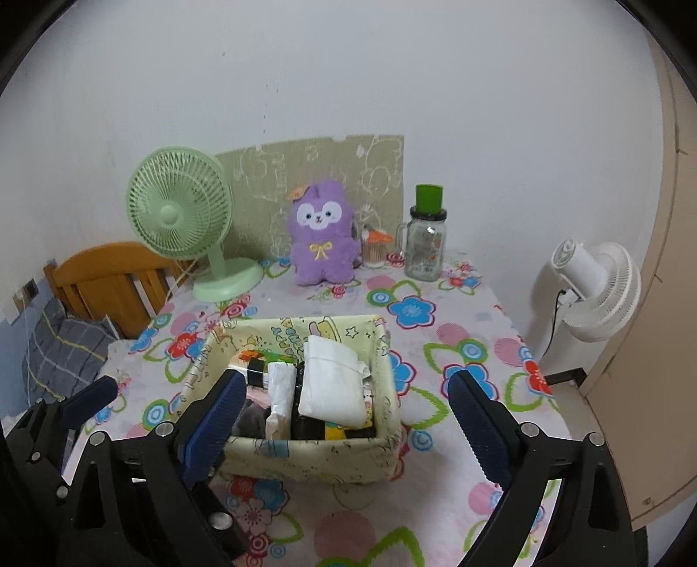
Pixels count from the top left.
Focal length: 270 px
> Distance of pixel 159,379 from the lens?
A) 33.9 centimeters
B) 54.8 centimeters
A
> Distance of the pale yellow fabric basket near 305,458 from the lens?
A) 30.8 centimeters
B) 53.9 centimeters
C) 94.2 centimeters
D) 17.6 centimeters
D
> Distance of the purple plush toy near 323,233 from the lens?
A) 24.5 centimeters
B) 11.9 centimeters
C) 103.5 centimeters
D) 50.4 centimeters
D
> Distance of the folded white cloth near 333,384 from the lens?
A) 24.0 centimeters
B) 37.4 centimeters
A
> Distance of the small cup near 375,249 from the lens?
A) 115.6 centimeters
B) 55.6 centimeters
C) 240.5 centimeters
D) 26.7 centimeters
B
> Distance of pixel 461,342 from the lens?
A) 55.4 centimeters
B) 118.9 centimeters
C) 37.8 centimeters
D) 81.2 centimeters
C
